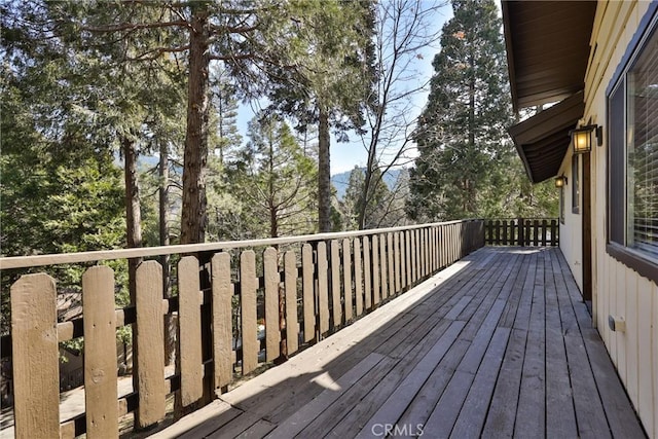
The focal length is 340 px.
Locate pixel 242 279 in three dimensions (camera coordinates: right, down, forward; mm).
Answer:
(-514, 353, 1994)

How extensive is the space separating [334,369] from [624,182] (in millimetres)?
2080

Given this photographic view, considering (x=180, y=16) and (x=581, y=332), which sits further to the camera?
(x=180, y=16)

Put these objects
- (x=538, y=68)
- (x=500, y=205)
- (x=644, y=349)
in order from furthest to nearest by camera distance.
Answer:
(x=500, y=205) > (x=538, y=68) > (x=644, y=349)

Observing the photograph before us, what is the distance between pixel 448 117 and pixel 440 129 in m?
0.56

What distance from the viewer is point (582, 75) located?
4316 millimetres

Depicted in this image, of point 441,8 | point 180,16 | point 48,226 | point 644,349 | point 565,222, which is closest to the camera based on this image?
point 644,349

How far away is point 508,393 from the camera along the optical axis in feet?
6.34

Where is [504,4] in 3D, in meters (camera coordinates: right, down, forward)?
(1.40, -1.72, 2.70)

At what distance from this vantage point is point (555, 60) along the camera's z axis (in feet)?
12.8

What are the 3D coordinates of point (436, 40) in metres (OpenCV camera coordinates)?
(2.80, -4.67, 8.79)

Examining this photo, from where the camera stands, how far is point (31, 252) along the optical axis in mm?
11117

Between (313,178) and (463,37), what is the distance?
843 cm

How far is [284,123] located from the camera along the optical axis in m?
13.3

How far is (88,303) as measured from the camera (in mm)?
1321

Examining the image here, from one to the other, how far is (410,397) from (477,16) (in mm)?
18663

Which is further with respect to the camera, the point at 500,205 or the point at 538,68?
the point at 500,205

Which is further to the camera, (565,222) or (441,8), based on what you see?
(441,8)

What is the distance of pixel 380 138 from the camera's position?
30.5 feet

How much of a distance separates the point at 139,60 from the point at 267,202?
7712 mm

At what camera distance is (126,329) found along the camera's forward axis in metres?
10.1

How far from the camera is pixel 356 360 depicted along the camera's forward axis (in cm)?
240

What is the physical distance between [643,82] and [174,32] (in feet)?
22.3
